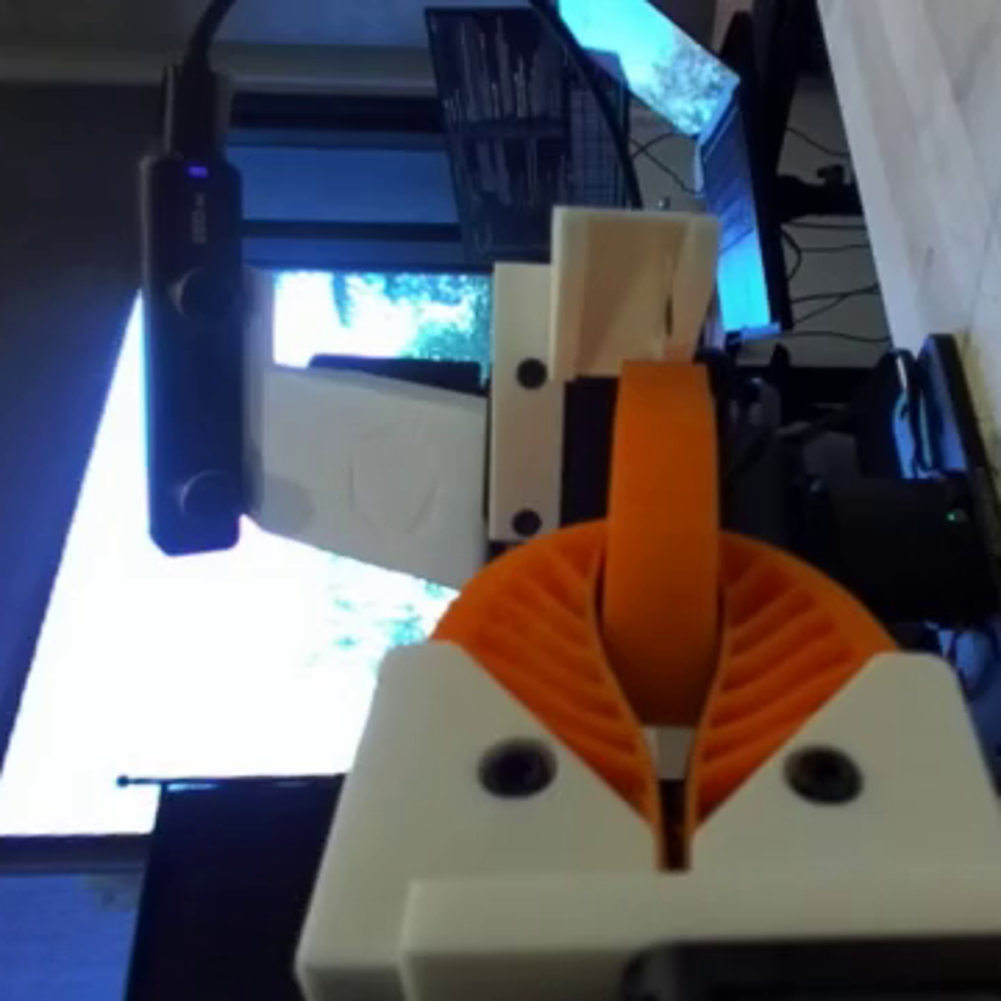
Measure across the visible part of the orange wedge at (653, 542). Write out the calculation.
True size ≈ 1.6 cm
Edge pixels: (606, 540), (717, 545)
Size in the image = √((717 - 606)² + (545 - 540)²) = 111 px
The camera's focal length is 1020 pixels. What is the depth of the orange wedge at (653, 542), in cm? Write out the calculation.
Distance from the camera = focal length × true size / size in the image = 1020 × 1.6 / 111 = 14.7 cm
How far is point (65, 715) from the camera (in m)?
2.198
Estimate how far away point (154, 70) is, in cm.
305.5
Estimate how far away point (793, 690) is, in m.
0.129
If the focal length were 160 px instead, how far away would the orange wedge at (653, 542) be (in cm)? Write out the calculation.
Distance from the camera = focal length × true size / size in the image = 160 × 1.6 / 111 = 2.3 cm
